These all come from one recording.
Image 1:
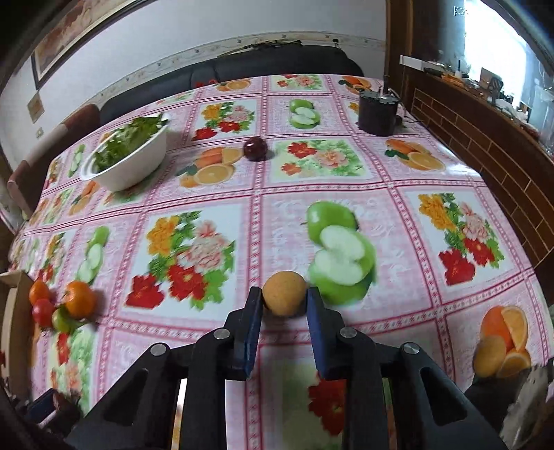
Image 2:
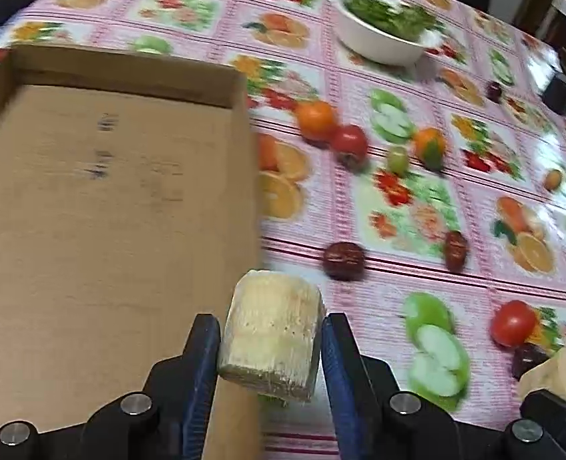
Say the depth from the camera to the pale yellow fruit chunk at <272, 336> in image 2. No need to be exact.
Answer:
11 cm
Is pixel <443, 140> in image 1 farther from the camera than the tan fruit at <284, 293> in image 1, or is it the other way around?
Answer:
Pixel <443, 140> in image 1
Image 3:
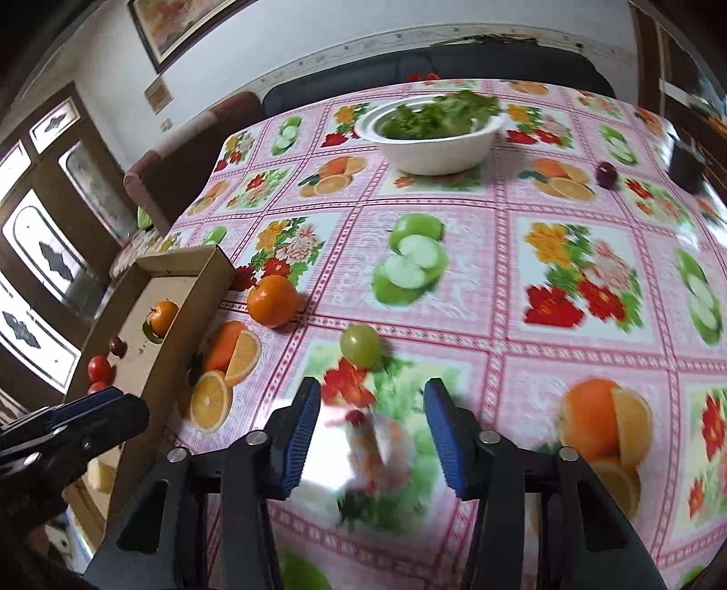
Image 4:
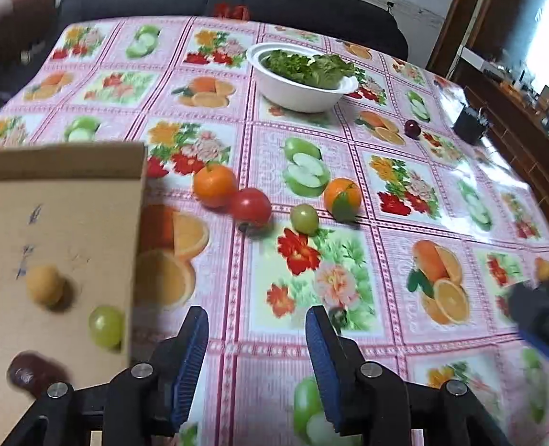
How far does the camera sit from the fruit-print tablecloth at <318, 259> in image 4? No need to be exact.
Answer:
23 cm
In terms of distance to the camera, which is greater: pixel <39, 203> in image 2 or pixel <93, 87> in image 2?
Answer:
Pixel <93, 87> in image 2
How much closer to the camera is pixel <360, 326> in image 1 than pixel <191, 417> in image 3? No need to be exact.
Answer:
5 cm
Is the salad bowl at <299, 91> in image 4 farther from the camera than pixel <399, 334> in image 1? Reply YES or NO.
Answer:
YES
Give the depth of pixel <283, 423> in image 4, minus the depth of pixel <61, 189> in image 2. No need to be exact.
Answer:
-9 cm
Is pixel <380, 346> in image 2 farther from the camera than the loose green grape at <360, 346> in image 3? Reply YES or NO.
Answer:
YES
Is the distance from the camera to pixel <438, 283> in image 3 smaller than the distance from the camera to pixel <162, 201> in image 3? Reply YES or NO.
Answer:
YES
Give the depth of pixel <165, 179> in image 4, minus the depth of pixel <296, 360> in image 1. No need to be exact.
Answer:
14 cm
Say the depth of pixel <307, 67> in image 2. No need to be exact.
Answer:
41 cm
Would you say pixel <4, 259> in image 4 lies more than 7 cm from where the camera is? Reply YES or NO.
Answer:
YES
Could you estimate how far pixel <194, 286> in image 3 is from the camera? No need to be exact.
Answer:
19 cm
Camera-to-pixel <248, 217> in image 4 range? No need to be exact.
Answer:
21 cm
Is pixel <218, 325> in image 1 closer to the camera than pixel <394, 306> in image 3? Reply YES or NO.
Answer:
YES
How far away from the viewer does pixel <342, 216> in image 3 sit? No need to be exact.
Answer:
24 cm
